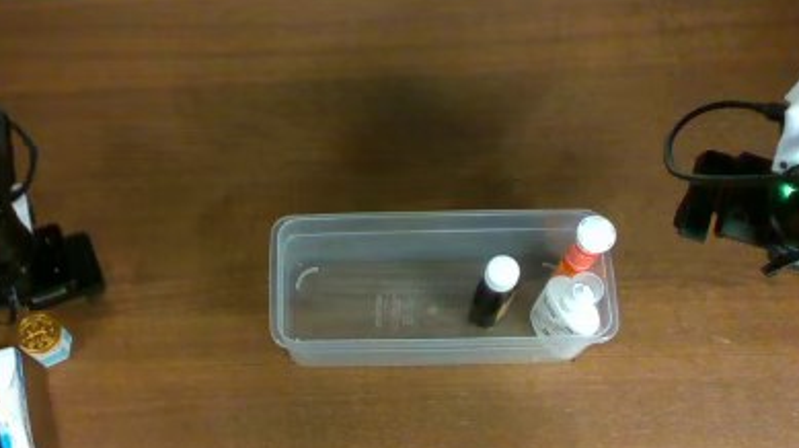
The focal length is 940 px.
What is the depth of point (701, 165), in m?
0.707
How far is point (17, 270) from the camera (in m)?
0.774
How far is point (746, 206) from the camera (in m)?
0.684
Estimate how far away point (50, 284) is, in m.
0.809
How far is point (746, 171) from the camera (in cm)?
68.8
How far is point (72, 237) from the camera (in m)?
0.863
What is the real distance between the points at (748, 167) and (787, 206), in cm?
5.2
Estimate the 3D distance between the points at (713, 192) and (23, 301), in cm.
56.8
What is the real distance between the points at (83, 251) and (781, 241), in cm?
57.8
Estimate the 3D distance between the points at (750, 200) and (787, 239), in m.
0.039
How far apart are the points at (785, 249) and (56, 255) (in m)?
0.590
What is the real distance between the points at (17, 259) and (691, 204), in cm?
53.3
